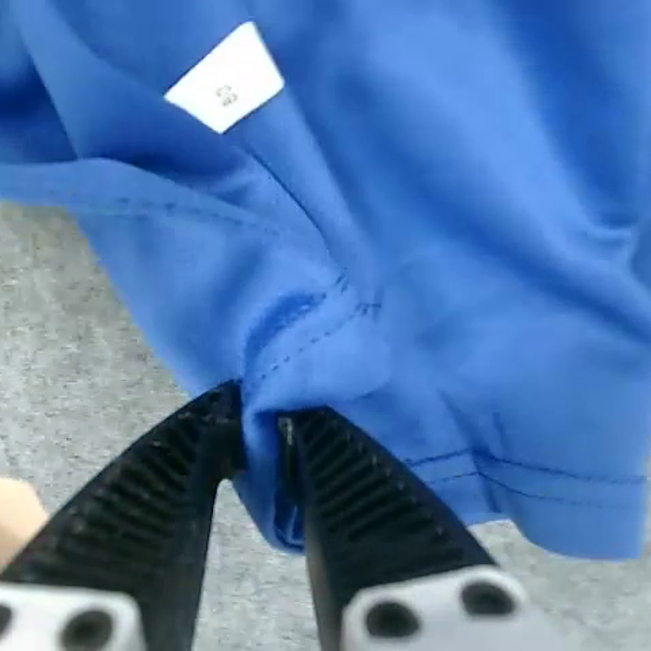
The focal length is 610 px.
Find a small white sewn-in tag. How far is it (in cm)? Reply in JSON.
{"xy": [225, 80], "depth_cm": 12.8}
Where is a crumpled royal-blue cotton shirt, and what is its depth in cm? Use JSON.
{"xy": [455, 244], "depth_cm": 14.1}
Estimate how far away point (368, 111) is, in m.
0.129
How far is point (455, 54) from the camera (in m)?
0.122
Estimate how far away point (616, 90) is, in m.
0.119
